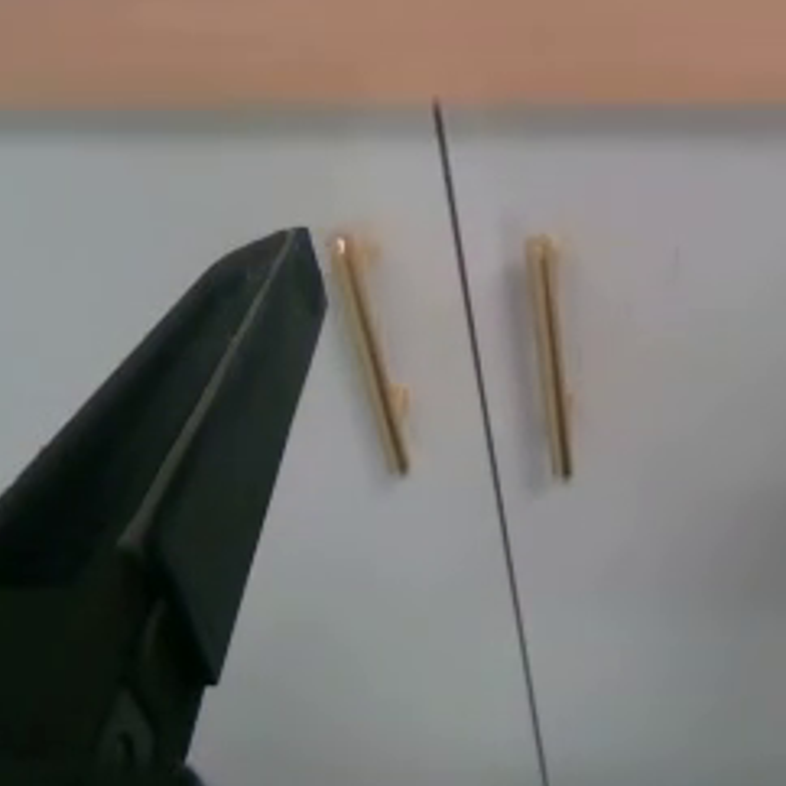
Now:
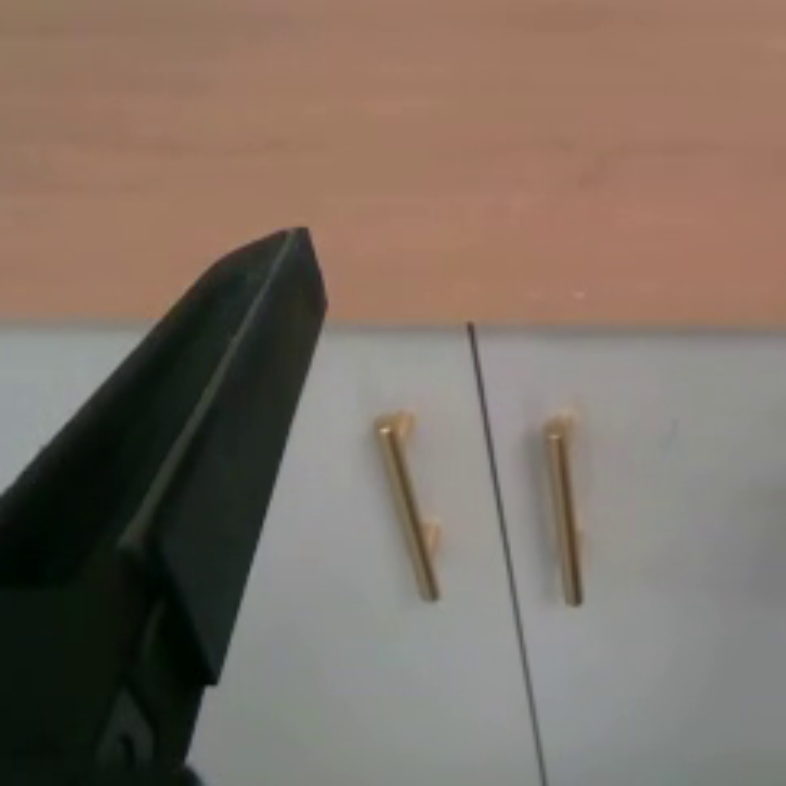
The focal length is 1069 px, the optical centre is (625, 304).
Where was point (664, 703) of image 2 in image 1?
[666, 616]
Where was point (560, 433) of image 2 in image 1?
[543, 256]
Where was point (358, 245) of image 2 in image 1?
[307, 21]
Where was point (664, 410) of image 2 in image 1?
[665, 229]
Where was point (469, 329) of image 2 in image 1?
[436, 115]
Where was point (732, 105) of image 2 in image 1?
out of view
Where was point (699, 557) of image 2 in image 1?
[706, 426]
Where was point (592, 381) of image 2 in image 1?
[581, 189]
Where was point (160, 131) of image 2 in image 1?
out of view
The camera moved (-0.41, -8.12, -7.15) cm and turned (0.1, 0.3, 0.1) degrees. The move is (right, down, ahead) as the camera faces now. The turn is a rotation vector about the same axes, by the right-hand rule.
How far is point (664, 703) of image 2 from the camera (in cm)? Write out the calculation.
Same point in image 1: (666, 616)
Lens distortion: small
Without the rotation = (666, 616) rotated by (-0.1, -0.3, -0.1) degrees = (661, 618)
Disparity in y = 618 - 703 = -85 px
Pixels from centre = 618 - 304 = 314 px
Depth = (focal length * move down - pixels from centre * move ahead) / disparity = (1069 * (-8.12) - 314 * (-7.15)) / (-85) = (-8680.28 - (-2245.1)) / (-85) = -6435.18 / (-85) = 75.7 cm
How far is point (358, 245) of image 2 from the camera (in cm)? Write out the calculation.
Same point in image 1: (307, 21)
Lens distortion: small
Without the rotation = (307, 21) rotated by (-0.1, -0.3, -0.1) degrees = (301, 23)
Disparity in y = 23 - 245 = -222 px
Pixels from centre = 23 - 304 = -281 px
Depth = (focal length * move down - pixels from centre * move ahead) / disparity = (1069 * (-8.12) - (-281) * (-7.15)) / (-222) = (-8680.28 - 2009.15) / (-222) = -10689.43 / (-222) = 48.2 cm
